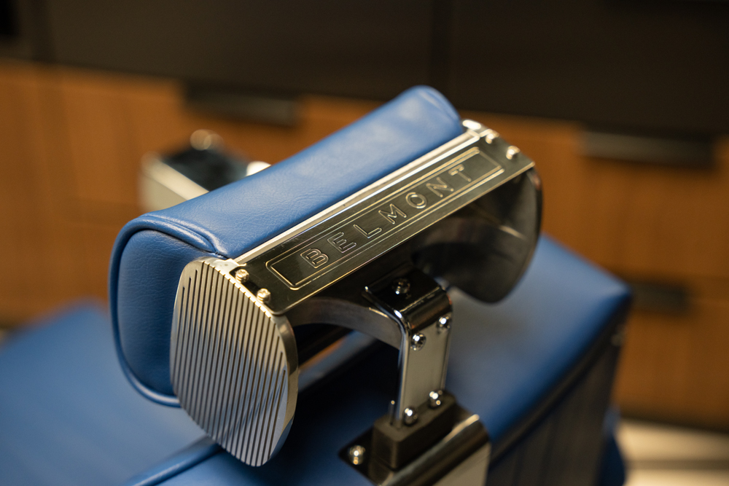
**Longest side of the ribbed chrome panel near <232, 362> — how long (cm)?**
Around 12.3 centimetres

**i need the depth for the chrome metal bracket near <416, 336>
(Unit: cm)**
Around 63.2 centimetres

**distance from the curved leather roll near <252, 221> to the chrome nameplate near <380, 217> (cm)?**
Around 7.7 centimetres

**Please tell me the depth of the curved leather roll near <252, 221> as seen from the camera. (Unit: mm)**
Around 621 millimetres

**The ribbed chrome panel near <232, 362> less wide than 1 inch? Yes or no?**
No

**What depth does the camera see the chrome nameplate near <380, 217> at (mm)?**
Around 637 millimetres

